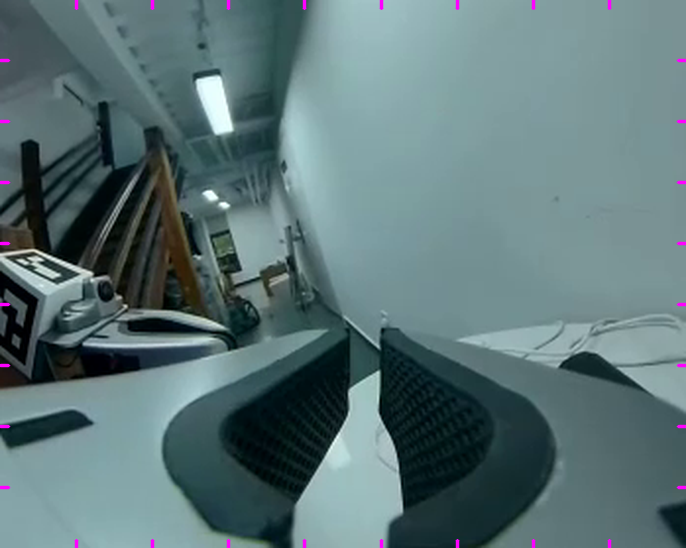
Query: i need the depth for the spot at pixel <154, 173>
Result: around 2.14 metres
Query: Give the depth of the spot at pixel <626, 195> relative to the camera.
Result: around 0.33 metres
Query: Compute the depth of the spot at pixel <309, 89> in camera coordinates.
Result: around 1.52 metres
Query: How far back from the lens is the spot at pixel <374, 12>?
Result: around 0.67 metres
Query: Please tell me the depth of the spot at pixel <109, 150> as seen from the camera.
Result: around 3.55 metres
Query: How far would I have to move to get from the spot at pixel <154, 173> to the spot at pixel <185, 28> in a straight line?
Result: around 1.19 metres
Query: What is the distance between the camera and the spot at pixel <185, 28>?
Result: around 1.39 metres
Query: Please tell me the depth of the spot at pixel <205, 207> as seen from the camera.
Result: around 4.15 metres
